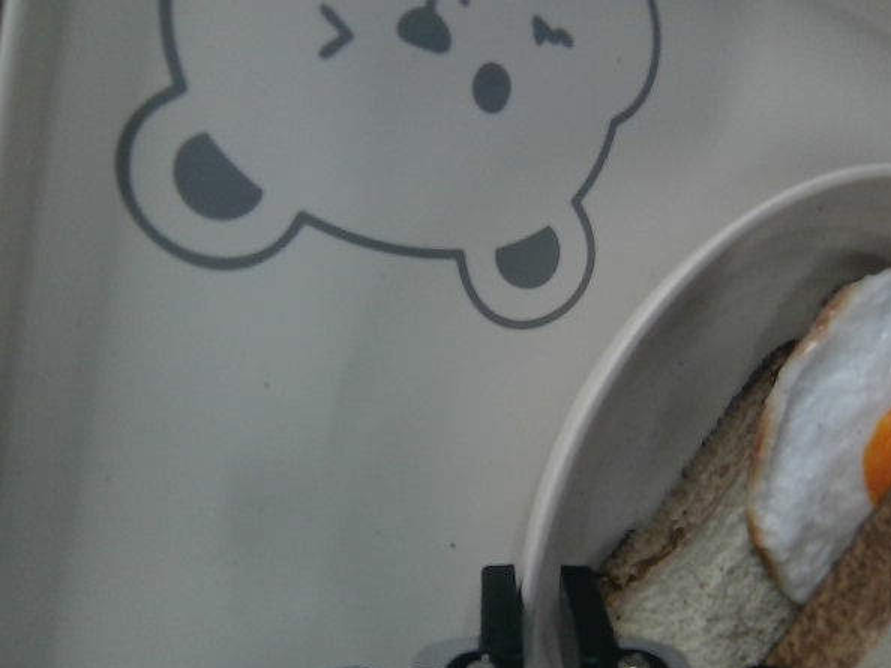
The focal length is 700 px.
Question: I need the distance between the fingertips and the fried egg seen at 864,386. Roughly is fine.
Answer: 0.09 metres

